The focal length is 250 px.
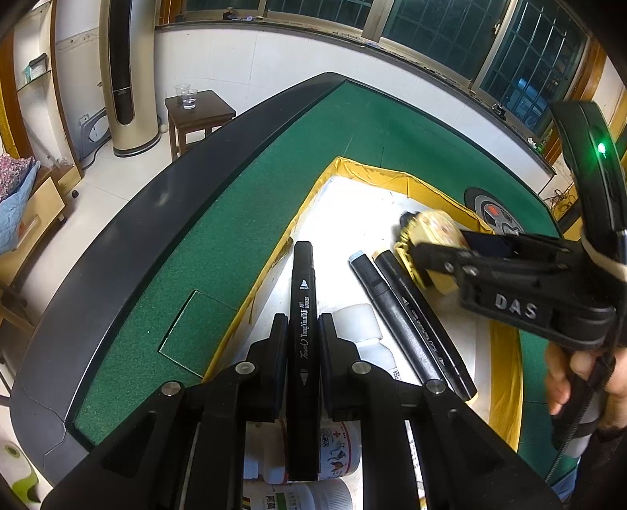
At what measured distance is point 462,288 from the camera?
0.118m

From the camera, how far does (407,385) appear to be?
2.83 inches

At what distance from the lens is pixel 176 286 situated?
0.436ft

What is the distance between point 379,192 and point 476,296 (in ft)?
0.426

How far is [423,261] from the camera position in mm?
147

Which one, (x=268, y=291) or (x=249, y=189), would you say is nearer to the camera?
(x=268, y=291)

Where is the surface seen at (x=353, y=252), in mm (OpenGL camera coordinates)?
(29, 2, -176)

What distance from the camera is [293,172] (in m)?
0.223

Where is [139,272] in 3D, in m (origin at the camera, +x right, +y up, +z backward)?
(-0.108, -0.011, -0.125)

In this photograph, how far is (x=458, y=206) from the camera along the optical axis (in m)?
0.192

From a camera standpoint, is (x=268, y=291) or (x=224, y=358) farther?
(x=268, y=291)

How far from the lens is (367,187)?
0.695 ft

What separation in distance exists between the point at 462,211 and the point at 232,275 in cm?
19.9

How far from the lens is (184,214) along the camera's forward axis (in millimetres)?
158

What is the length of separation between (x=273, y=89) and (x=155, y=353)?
55.83 inches

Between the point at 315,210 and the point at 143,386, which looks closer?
the point at 143,386

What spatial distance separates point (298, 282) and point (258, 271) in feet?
0.119

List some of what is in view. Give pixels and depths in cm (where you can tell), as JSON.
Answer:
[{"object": "cream keychain", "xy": [433, 229], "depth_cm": 14.8}, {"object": "yellow-rimmed tray", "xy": [313, 195]}, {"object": "black marker", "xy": [302, 352], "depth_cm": 9.8}]
